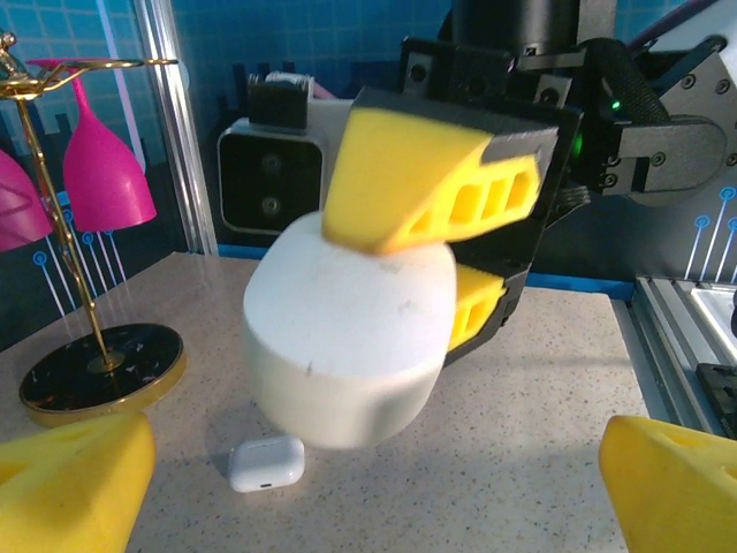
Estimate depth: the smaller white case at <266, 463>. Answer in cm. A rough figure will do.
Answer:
34
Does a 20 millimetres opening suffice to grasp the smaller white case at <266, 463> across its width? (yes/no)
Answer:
no
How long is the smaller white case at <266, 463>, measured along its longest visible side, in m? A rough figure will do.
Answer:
0.06
